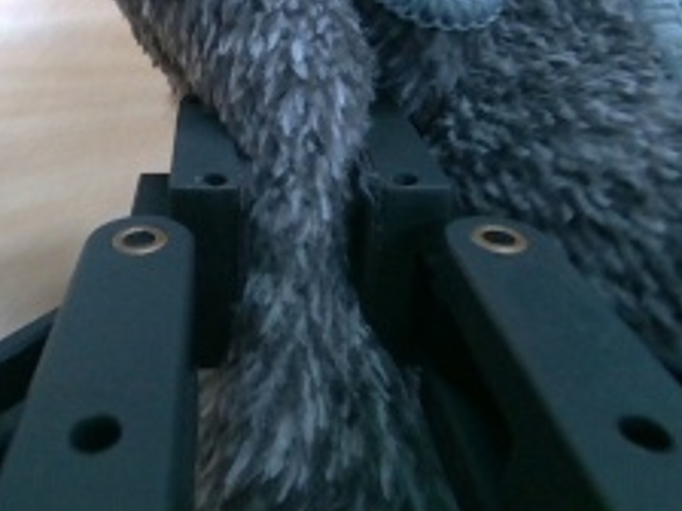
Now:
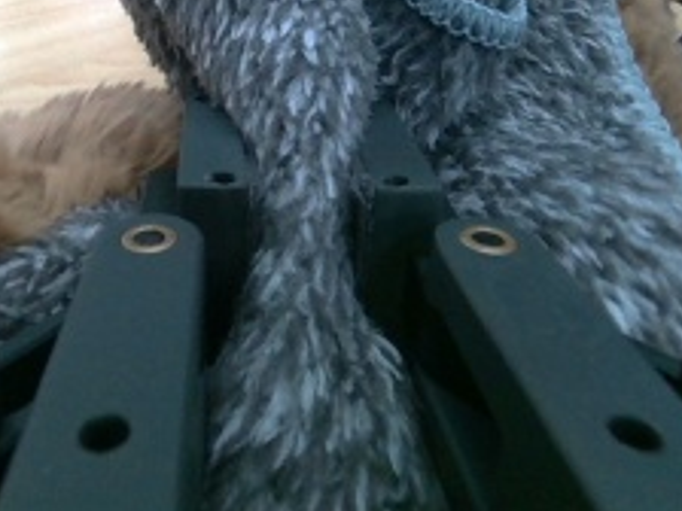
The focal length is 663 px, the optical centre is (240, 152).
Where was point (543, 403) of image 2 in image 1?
on the gripper
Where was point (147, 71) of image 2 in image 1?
hidden
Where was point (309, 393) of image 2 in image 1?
moved
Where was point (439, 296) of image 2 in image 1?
on the gripper
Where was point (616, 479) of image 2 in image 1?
on the gripper
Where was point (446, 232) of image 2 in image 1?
on the gripper
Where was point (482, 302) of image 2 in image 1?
on the gripper
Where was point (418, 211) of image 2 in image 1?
on the gripper
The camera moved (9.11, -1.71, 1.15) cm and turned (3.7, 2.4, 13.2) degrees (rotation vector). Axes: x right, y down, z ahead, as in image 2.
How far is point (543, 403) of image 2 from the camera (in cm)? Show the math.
In image 1: it moves with the camera, so can't triangulate
Depth by eye ≈ 5.4 cm
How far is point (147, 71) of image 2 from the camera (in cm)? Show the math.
In image 1: hidden, so can't triangulate
Depth by eye ≈ 28.3 cm
